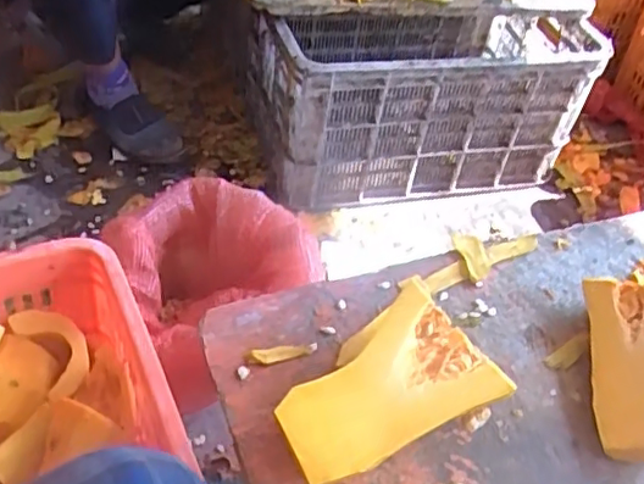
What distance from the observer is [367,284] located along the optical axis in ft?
2.099

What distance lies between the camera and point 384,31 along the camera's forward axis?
1265 millimetres

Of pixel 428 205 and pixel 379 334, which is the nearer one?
pixel 379 334

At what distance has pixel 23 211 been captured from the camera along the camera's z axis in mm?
1045

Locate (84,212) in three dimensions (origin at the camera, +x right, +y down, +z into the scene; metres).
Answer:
(-0.357, -0.044, 1.078)

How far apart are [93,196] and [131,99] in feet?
0.601

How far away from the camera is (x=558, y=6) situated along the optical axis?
1.094 m

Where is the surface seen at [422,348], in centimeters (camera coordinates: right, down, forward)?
(7.5, 7.9, 53.1)

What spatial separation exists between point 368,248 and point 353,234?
0.114ft

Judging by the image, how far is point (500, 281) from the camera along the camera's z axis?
66.2 centimetres

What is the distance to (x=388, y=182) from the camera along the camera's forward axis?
45.38 inches

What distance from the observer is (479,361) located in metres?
0.526

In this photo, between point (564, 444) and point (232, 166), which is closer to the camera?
point (564, 444)

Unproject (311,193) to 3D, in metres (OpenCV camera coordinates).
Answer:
(-0.016, -0.077, 1.121)

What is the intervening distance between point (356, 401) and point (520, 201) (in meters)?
0.805

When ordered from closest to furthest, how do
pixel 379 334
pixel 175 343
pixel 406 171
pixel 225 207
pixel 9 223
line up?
pixel 379 334 → pixel 175 343 → pixel 225 207 → pixel 9 223 → pixel 406 171

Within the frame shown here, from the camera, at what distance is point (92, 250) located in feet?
2.136

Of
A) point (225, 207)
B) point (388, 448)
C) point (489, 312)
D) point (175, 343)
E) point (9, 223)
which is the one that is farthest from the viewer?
point (9, 223)

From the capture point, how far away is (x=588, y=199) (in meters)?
1.240

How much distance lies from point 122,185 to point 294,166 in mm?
277

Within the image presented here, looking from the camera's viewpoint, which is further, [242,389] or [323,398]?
[242,389]

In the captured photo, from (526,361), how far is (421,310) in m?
0.120

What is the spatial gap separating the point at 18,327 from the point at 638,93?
1150 millimetres
